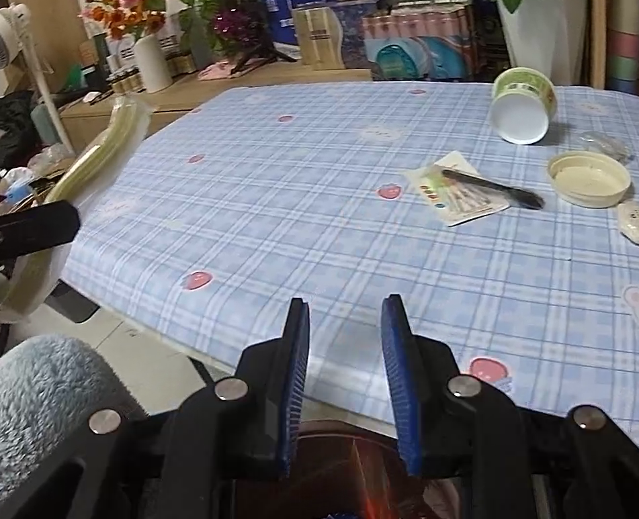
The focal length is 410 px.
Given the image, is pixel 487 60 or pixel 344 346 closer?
pixel 344 346

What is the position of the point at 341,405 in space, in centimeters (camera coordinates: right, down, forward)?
(1.3, 9.6, 26.0)

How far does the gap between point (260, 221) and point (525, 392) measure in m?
0.298

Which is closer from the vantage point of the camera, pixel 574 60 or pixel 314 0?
pixel 574 60

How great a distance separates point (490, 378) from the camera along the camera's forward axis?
23.3cm

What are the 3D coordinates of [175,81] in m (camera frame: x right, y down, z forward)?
(-0.527, -0.619, 1.317)

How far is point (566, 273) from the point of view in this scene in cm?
27.9

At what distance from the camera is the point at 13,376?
0.950ft

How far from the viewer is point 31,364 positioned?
12.25 inches

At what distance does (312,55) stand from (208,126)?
16.72 inches

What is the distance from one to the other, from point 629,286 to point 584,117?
13.11 inches

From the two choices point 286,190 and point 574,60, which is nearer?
point 286,190

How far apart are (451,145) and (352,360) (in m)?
0.315

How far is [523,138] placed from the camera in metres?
0.431

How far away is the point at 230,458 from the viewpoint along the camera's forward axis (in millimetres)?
70

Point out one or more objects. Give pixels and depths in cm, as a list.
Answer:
- round lid [590,178]: 35.4 cm
- fork [103,155]: 16.0 cm
- black utensil [493,186]: 36.7 cm
- tipped green-white cup [523,105]: 40.2 cm
- fluffy blue-grey cushion [29,417]: 26.8 cm

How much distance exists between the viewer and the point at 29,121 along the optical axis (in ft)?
4.916

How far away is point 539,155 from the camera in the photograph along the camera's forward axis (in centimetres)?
41.3
